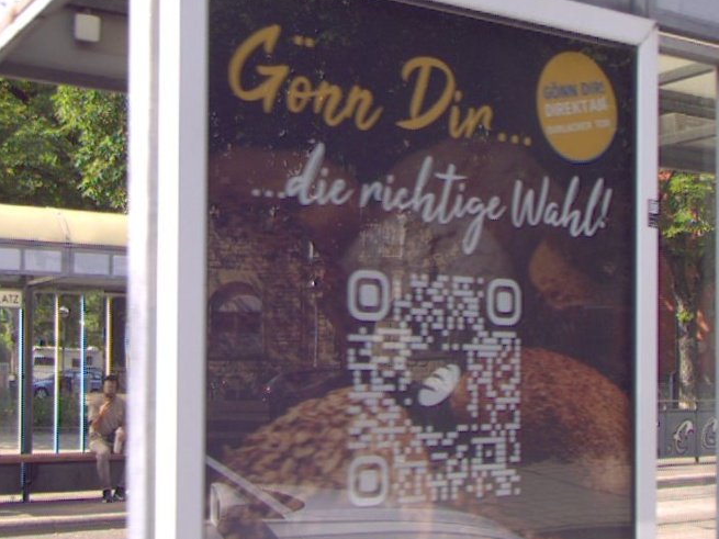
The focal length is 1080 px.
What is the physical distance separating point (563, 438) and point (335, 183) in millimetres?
824

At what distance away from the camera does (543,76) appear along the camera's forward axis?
262cm

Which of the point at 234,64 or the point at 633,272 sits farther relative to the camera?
the point at 633,272

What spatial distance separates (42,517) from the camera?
9387 mm

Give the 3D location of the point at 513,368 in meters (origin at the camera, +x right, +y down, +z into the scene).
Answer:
(0.35, 0.22, 2.53)

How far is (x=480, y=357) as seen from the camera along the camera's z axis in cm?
248

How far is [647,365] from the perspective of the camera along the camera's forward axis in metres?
2.66

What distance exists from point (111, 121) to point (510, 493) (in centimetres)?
121

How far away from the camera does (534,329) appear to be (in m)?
2.56

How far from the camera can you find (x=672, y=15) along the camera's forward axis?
2.87 m

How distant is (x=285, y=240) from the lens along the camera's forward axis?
2157mm

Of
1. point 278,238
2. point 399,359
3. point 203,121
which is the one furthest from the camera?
point 399,359

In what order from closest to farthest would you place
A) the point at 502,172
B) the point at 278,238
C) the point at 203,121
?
1. the point at 203,121
2. the point at 278,238
3. the point at 502,172

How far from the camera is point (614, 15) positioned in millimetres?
2662

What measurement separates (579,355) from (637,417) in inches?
8.1

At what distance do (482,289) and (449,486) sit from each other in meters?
0.44

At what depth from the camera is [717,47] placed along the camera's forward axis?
2.96m

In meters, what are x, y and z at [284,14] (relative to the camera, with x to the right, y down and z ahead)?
(-0.15, -0.49, 2.19)

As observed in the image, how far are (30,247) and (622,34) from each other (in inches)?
335

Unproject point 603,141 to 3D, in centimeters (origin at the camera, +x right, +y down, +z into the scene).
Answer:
(59, -30, 269)

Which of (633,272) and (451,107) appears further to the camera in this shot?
(633,272)

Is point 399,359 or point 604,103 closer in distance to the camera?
point 399,359

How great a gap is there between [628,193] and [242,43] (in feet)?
3.49
